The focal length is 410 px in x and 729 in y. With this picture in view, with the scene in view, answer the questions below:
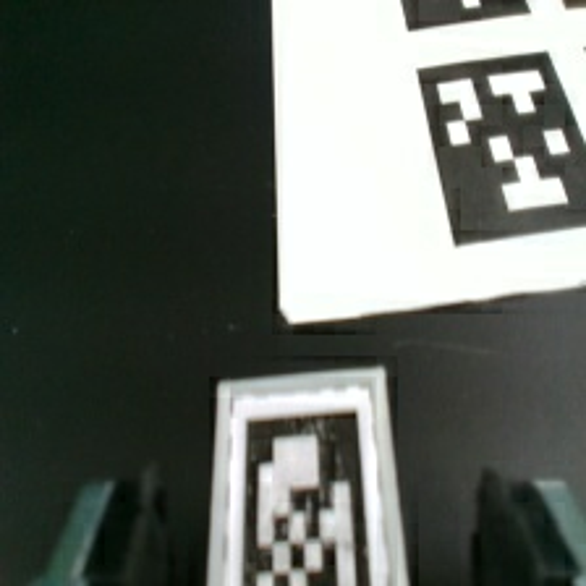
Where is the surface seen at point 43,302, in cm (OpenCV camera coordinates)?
(-7.5, 0.2, 12.2)

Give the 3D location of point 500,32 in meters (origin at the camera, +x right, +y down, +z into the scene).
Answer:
(0.077, -0.054, 0.157)

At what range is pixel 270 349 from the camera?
112mm

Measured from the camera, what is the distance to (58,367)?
114 mm

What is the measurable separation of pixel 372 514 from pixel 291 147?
8.9 cm

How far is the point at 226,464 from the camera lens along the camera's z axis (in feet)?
0.23

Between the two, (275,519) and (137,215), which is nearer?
(275,519)

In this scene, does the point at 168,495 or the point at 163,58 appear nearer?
the point at 168,495

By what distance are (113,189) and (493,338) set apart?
11.9cm

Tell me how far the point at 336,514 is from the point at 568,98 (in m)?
0.13

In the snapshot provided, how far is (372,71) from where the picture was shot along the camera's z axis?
15.3 cm

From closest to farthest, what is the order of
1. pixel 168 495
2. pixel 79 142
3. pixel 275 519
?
pixel 275 519 → pixel 168 495 → pixel 79 142

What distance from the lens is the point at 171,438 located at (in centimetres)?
10.5

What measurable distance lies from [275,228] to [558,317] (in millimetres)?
80

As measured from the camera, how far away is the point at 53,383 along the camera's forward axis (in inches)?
4.41

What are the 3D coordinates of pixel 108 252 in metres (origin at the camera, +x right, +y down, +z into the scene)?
(-0.058, -0.006, 0.128)

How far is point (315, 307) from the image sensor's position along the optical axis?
116 millimetres

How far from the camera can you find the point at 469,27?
159 mm

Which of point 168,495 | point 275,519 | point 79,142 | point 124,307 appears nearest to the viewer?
point 275,519

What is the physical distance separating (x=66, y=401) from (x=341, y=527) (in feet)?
0.27

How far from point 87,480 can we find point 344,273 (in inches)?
2.89

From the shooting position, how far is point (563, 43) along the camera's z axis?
153mm

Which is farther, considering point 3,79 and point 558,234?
point 3,79
